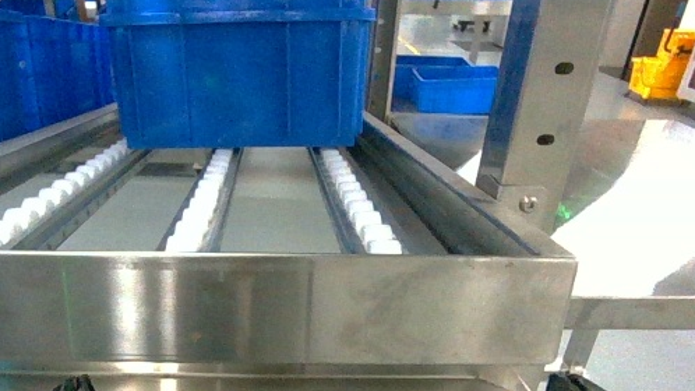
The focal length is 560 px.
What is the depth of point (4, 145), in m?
0.63
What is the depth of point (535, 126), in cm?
39.3
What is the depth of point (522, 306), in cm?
31.0
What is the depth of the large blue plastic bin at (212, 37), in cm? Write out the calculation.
Actual span ≈ 32.0 cm
Edges: (112, 37), (367, 37)
Apparent span = 367 − 112 = 255 px
Distance = focal length × actual span / apparent span = 560 × 32.0 / 255 = 70.3 cm
